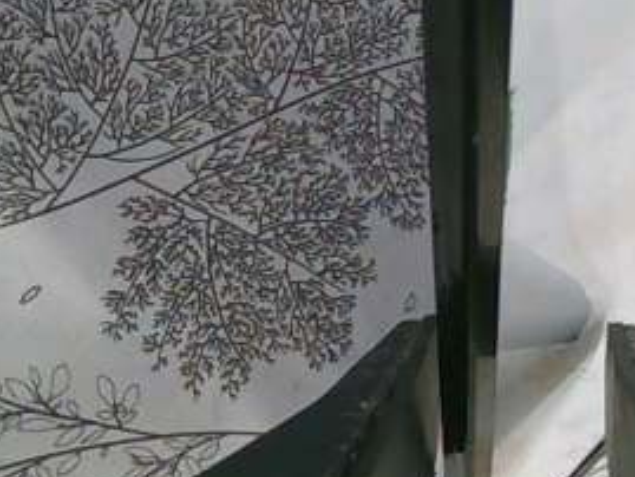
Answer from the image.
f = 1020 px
Comparing the point at (x=534, y=258) with the point at (x=79, y=83), the nearer to the camera is the point at (x=534, y=258).
Comparing the point at (x=551, y=379) with the point at (x=256, y=312), the nearer to the camera is the point at (x=551, y=379).
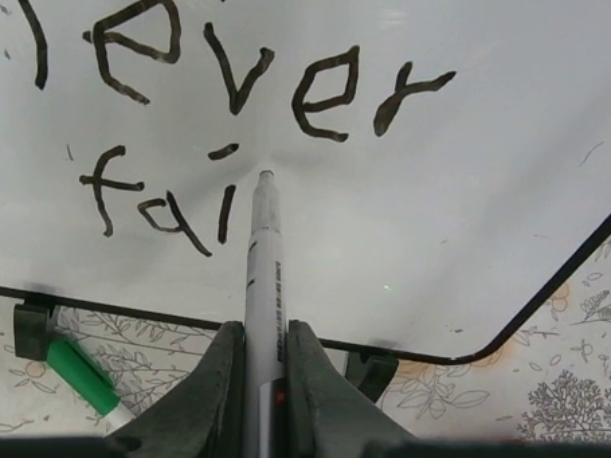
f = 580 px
Comparing the point at (x=324, y=79) with the point at (x=335, y=406), the nearer to the camera is the point at (x=335, y=406).
Comparing the point at (x=112, y=28) with the point at (x=294, y=202), the nearer to the camera is the point at (x=112, y=28).
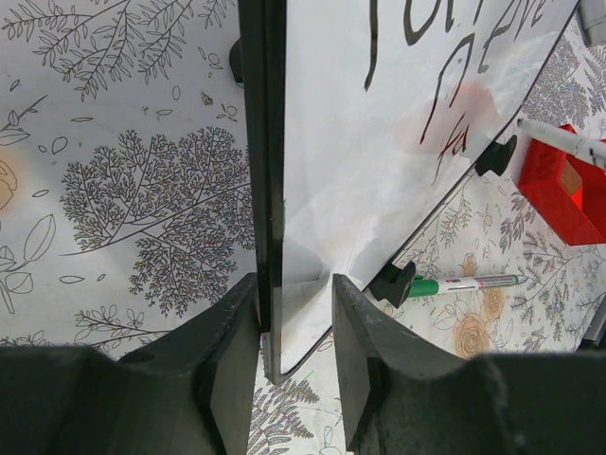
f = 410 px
Comparing the point at (x=579, y=121) with the point at (x=213, y=245), the nearer to the camera is the point at (x=213, y=245).
Comparing the point at (x=592, y=192) with the point at (x=136, y=266), the nearer to the camera is the point at (x=136, y=266).
